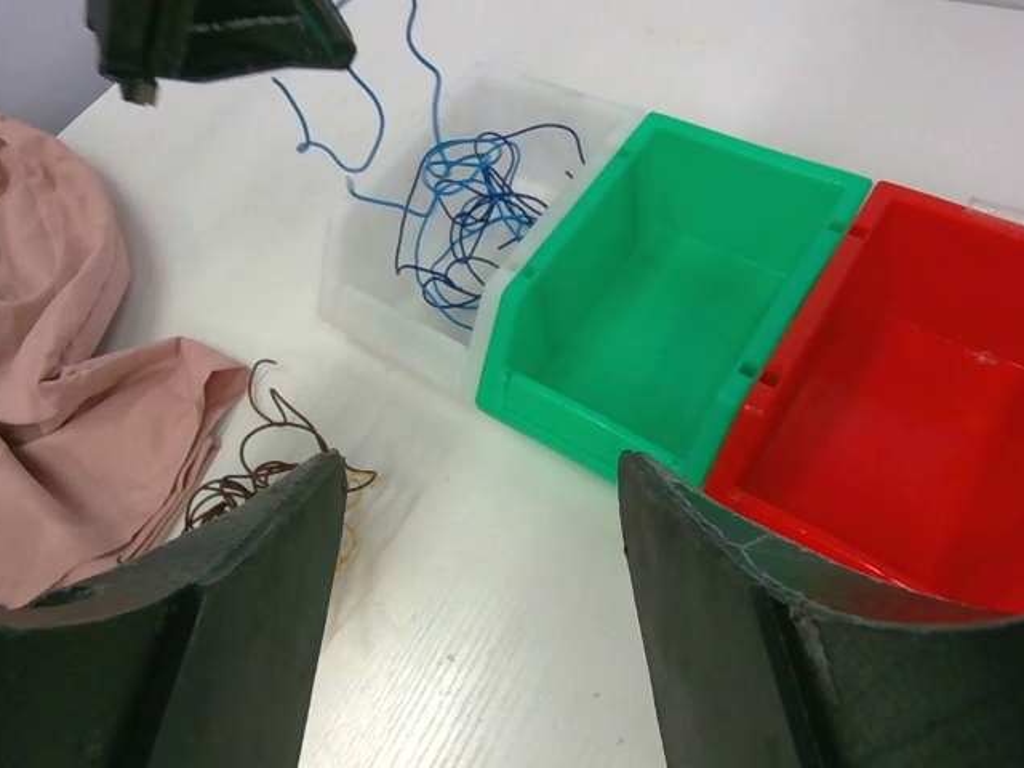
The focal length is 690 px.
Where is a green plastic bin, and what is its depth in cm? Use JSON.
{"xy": [655, 295], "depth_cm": 40.6}
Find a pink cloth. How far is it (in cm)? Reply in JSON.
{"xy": [10, 452], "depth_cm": 40.2}
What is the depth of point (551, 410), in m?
0.337
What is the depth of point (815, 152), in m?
0.440
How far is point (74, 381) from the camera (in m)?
0.393
